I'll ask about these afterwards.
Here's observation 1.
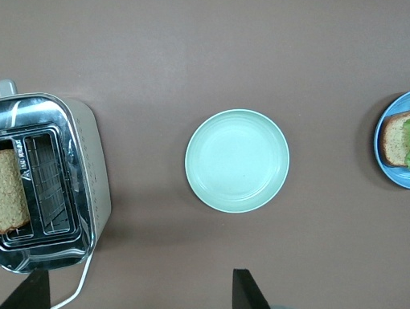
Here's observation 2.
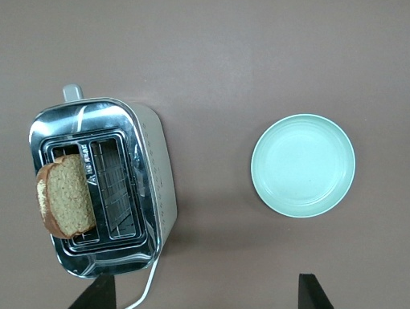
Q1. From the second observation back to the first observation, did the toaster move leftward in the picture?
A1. yes

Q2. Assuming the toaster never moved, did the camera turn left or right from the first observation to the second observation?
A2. left

